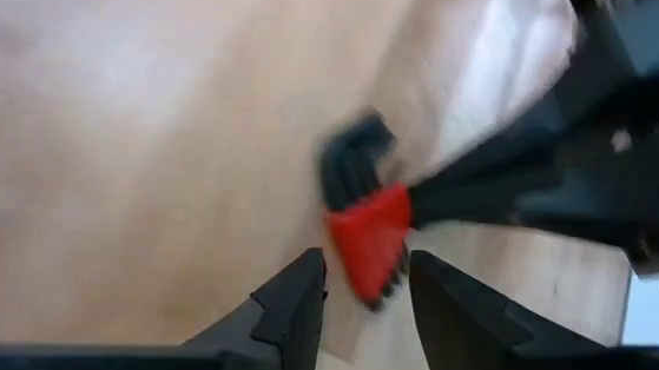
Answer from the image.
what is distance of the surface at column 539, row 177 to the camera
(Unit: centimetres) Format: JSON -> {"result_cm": 12.1}
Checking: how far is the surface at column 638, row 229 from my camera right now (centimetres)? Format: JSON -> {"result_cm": 10.4}
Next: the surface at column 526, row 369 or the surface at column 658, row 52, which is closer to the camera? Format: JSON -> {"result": "surface at column 526, row 369"}
